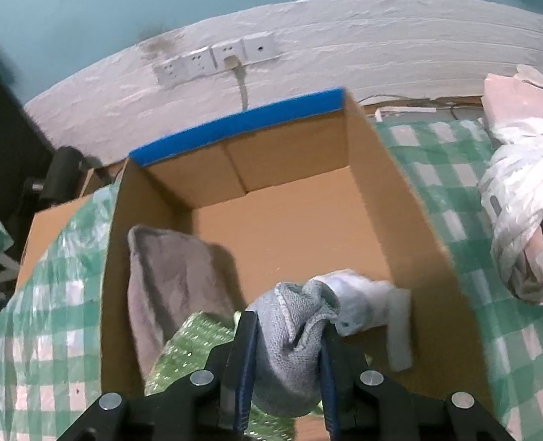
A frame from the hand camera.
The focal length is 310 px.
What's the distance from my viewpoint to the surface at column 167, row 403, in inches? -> around 2.5 in
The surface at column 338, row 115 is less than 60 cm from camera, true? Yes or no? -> yes
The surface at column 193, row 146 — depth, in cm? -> around 28.9 cm
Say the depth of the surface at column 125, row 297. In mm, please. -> around 213 mm
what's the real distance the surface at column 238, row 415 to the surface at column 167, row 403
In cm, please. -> around 1.9 cm
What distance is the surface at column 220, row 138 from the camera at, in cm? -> around 28.8 cm
